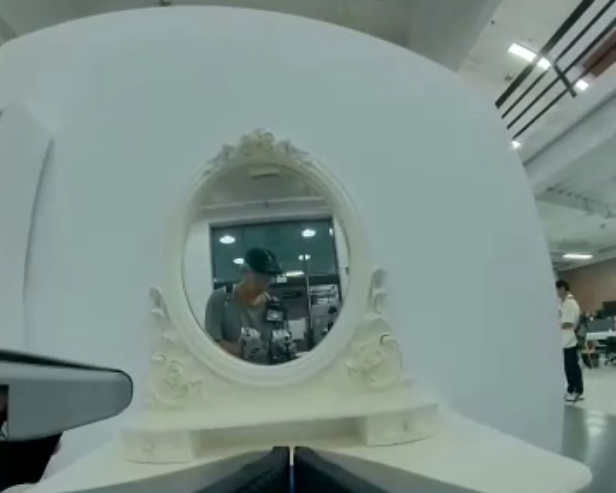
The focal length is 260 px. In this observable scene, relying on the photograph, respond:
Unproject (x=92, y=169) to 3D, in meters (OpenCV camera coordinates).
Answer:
(-0.720, -0.308, 0.755)

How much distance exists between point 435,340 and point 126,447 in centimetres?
84.2

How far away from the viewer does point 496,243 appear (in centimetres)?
78.0

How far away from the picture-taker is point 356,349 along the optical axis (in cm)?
60.4

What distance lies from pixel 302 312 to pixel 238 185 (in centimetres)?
41.8

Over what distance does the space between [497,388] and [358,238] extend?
24.75 inches

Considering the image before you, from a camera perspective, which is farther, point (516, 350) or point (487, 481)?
point (516, 350)

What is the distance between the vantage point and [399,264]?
72.5cm

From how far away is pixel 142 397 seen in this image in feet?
1.719

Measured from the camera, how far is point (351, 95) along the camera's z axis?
0.922m

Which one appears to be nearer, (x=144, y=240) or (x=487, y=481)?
(x=487, y=481)

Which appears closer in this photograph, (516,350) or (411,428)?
(411,428)

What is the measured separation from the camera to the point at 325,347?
23.69 inches

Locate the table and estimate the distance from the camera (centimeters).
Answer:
(458, 464), 29.9 centimeters

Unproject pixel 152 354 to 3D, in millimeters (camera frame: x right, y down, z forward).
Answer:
(-404, 259, 562)

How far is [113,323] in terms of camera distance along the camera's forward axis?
0.590 meters

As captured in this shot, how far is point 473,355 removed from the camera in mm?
648

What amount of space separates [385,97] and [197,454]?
123.7cm
